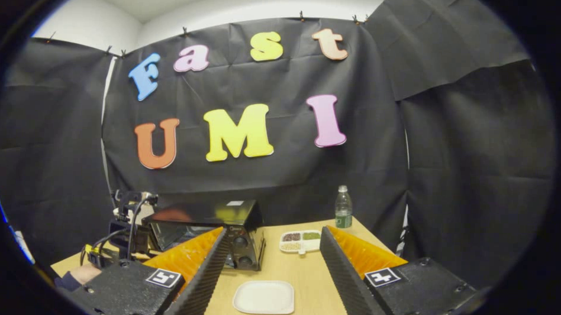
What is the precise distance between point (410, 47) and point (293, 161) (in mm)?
952

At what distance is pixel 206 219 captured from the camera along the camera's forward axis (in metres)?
0.466

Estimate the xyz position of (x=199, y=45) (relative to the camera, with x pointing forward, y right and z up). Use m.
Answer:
(0.910, -0.504, 0.802)

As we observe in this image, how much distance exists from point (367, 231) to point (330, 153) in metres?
0.475

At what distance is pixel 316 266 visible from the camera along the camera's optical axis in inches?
18.15

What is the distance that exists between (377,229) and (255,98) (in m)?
1.079

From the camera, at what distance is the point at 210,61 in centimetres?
92.9

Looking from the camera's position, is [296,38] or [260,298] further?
[296,38]

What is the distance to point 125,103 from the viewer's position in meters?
0.875

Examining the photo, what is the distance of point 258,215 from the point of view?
653mm

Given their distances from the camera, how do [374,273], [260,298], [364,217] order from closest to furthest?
1. [374,273]
2. [260,298]
3. [364,217]

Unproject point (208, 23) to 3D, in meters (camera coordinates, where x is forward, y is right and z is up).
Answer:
(0.938, -0.496, 1.078)

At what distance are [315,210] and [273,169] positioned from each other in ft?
1.056

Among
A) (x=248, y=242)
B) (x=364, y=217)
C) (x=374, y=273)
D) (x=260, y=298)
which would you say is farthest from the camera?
(x=364, y=217)

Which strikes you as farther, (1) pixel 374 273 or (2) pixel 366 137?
(2) pixel 366 137

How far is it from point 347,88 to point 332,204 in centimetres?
70.1

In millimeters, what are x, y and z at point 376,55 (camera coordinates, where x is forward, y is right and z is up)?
(911, 614, 722)

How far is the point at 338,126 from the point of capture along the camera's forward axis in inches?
36.49

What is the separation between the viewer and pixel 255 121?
0.946m

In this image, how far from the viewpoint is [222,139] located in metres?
0.940

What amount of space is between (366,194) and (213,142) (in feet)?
2.840

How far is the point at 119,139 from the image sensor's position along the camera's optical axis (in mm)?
875
